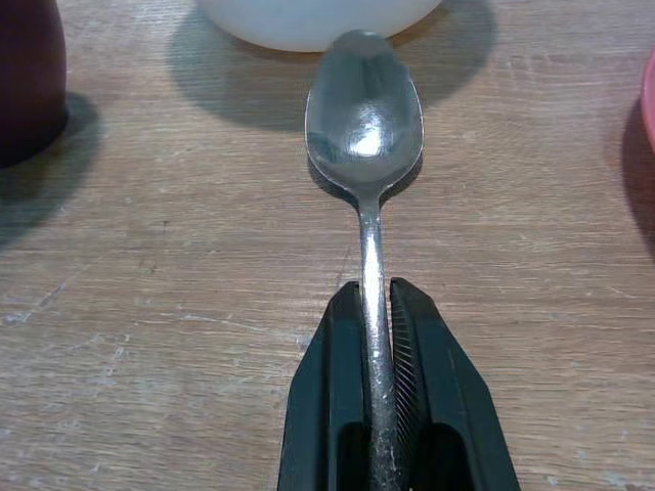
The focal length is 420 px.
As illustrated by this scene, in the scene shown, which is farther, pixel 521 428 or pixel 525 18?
pixel 525 18

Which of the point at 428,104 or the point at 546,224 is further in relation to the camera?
the point at 428,104

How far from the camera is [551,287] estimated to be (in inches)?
4.02

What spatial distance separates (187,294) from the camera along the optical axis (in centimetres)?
11.9

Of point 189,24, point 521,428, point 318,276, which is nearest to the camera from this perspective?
point 521,428

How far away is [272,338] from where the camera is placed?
11.1 cm

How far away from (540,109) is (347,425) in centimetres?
13.0

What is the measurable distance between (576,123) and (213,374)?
0.140m

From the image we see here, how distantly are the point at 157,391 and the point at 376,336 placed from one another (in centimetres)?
5.9

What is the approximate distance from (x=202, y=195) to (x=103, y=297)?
4.3cm

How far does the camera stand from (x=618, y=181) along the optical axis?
12.6cm

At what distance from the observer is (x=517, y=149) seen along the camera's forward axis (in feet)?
0.442

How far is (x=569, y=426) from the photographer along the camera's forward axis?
0.310 feet

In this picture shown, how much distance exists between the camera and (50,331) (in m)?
0.118

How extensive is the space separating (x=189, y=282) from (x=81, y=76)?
0.121m

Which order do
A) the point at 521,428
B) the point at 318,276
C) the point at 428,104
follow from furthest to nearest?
the point at 428,104
the point at 318,276
the point at 521,428

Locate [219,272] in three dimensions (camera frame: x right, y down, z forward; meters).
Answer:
(-0.032, 0.010, 0.122)

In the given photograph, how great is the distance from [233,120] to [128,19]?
0.318 feet

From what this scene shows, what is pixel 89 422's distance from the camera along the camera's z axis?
0.339 feet

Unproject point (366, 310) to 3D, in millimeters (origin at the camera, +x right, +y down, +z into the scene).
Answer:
(9, 17, 97)

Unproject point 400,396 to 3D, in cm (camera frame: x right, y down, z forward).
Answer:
(1.4, 2.9, 7.7)

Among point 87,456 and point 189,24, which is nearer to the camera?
point 87,456

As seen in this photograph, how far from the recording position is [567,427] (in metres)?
0.094
